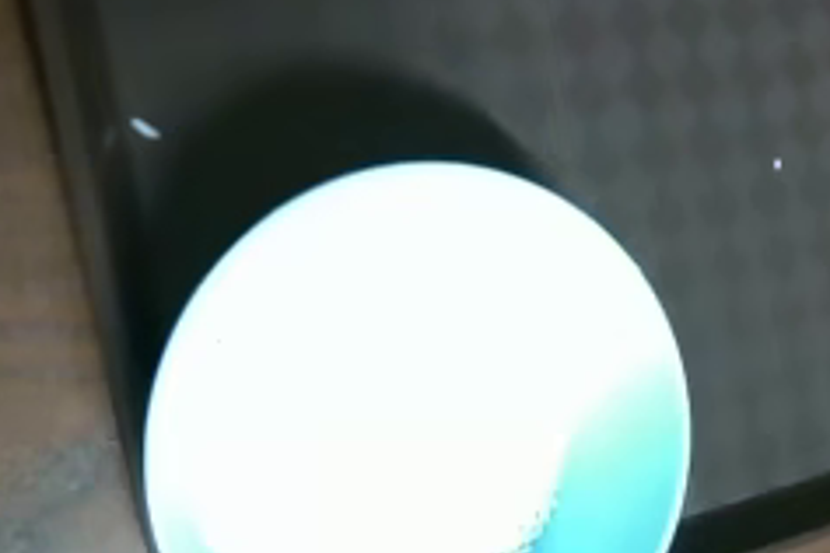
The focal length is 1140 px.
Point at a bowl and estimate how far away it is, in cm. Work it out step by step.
Location: (429, 253)
Opposite edges: (145, 446), (688, 446)
Apparent size = 688 - 145 = 543 px
True size ≈ 11.9 cm
Distance = focal length × true size / apparent size = 1140 × 11.9 / 543 = 25.0 cm
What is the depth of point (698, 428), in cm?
32.0
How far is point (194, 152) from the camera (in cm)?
26.2
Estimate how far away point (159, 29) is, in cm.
25.8
